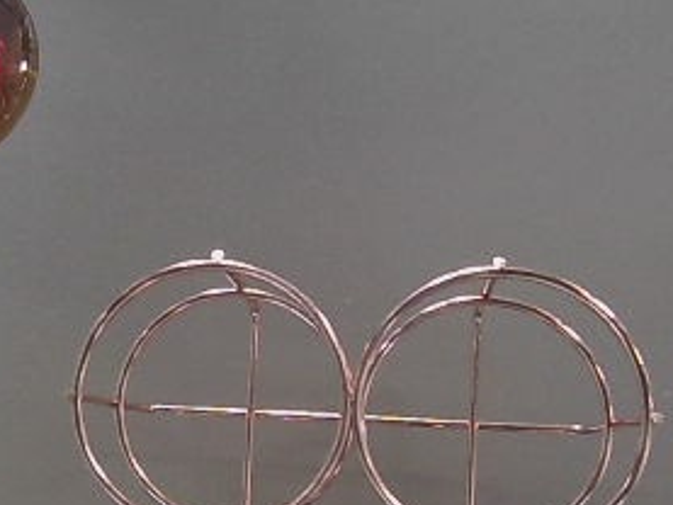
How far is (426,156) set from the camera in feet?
1.769

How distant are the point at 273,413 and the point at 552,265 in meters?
0.142

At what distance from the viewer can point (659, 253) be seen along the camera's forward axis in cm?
52.6

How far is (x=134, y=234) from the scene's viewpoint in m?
0.524

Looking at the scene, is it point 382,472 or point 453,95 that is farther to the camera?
point 453,95

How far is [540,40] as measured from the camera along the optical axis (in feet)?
1.834

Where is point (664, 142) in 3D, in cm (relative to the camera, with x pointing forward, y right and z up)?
(54.4, 14.8, 4.9)

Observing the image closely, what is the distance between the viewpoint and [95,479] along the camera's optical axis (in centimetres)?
48.6

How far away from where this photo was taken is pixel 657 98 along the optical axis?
21.66 inches

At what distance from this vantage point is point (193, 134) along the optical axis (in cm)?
54.0

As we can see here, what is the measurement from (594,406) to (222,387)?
0.163 meters

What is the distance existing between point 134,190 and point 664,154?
243 mm

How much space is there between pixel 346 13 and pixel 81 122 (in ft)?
0.451

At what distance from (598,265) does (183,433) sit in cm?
20.0

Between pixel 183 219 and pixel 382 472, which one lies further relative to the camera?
pixel 183 219

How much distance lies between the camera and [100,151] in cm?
53.6

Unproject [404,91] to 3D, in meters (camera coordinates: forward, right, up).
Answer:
(0.550, 0.031, 0.075)

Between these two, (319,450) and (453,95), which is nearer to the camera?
(319,450)

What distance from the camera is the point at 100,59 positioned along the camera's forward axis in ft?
1.810

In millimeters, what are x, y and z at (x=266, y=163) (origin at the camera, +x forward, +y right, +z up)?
(536, -33, 41)

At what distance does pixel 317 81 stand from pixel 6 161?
0.502ft
